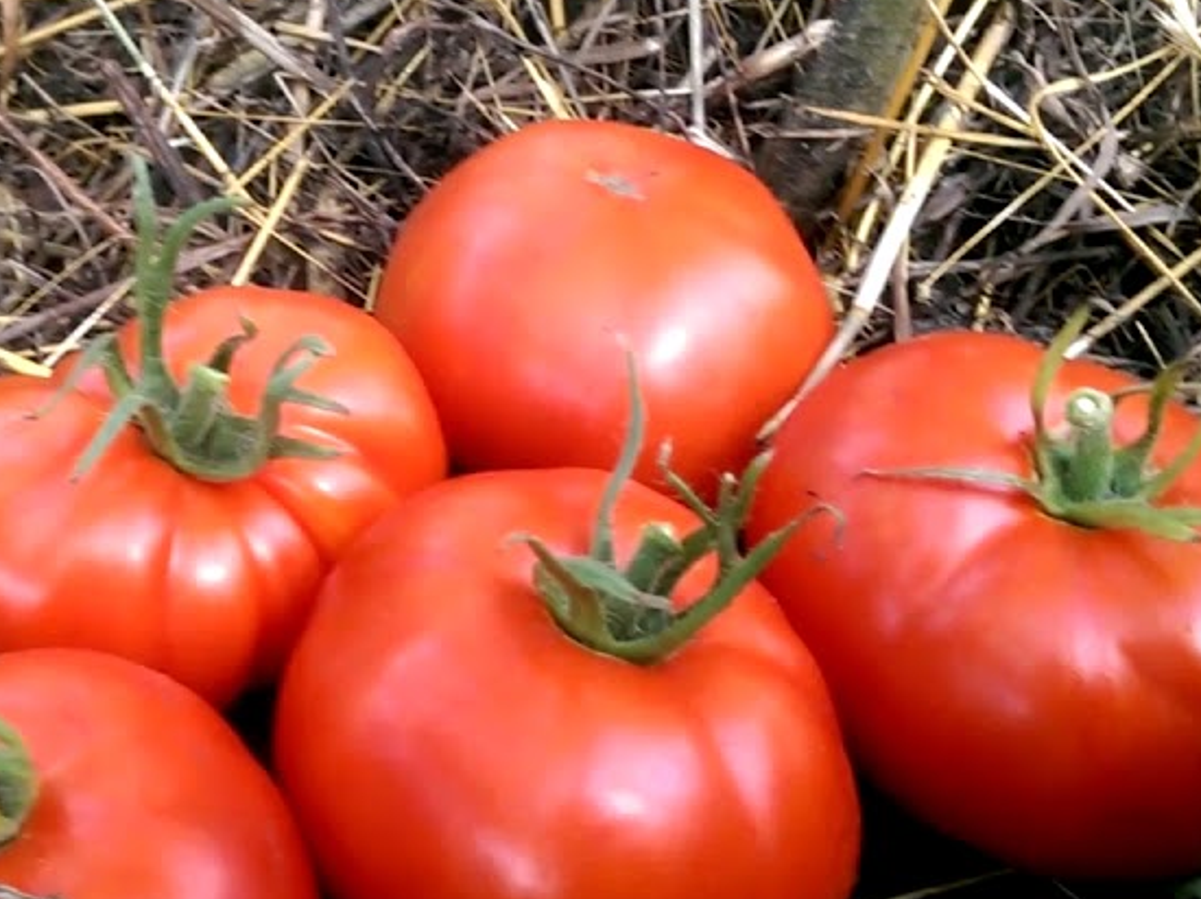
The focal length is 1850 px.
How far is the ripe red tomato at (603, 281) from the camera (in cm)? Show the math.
Opposite edges: (375, 307), (834, 307)
Physical span ≈ 7.3 cm
Span in the image = 834 − 375 = 459 px
Distance = focal length × physical span / span in the image = 1850 × 7.3 / 459 = 29.4 cm
